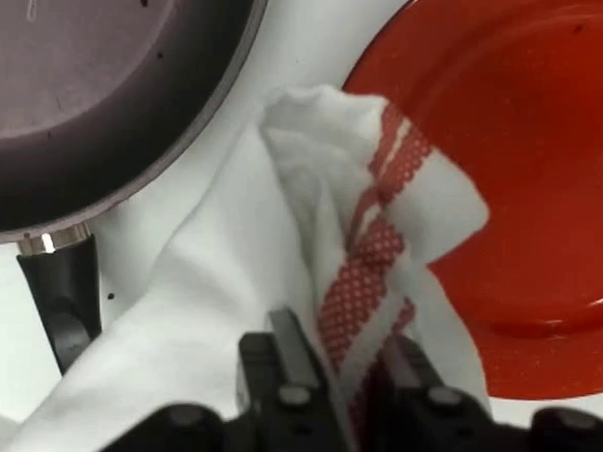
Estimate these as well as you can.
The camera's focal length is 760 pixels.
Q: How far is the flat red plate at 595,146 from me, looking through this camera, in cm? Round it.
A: 43 cm.
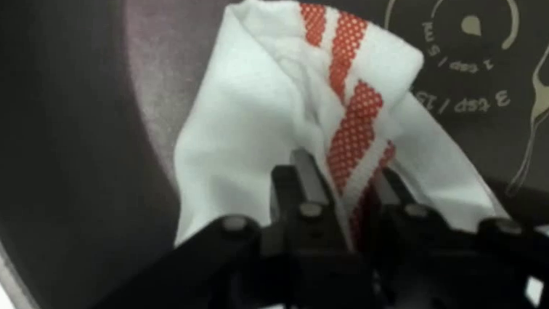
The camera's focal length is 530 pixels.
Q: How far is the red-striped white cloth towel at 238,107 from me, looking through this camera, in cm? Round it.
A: 16 cm.
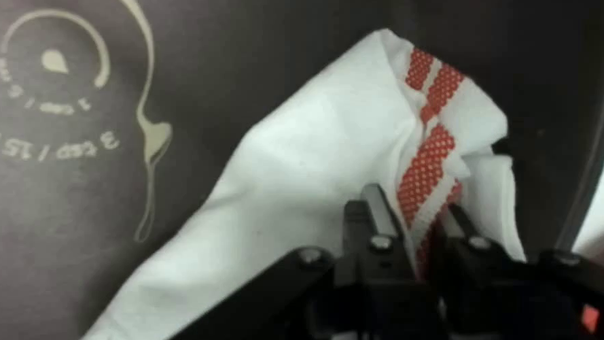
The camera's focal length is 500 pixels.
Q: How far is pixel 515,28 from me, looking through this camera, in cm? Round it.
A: 16 cm.
